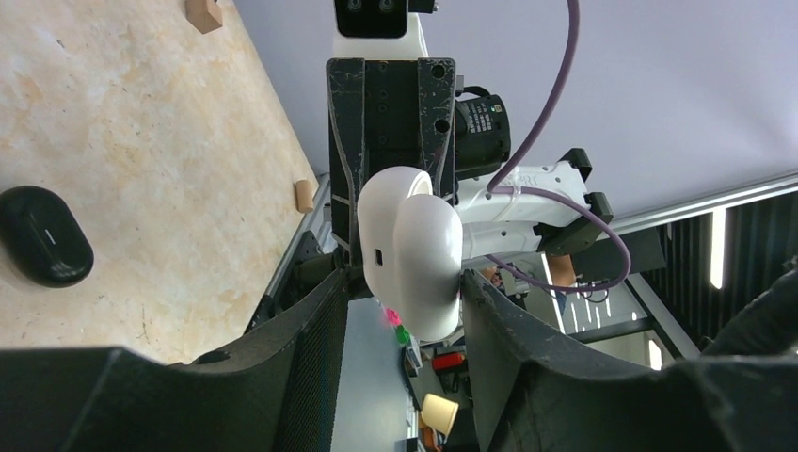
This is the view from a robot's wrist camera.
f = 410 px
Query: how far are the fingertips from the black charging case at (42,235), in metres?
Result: 0.240 meters
